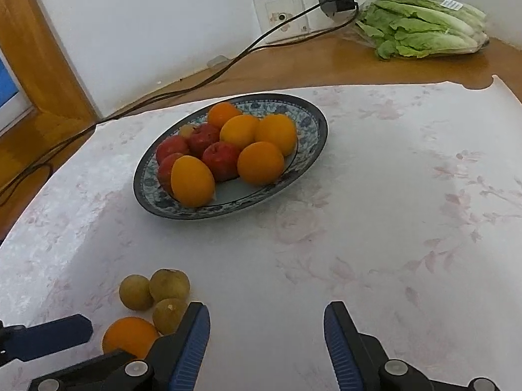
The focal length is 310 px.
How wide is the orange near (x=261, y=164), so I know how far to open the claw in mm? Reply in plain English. About 34 mm across.
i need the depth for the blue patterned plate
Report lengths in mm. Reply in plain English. It's roughly 229 mm from the lens.
